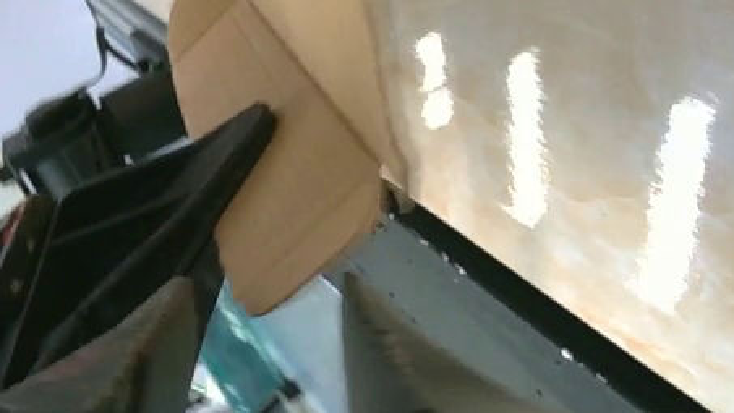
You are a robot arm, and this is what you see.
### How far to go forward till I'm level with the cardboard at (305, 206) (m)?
around 0.020m

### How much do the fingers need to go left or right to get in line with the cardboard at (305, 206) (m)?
0.009m to the right

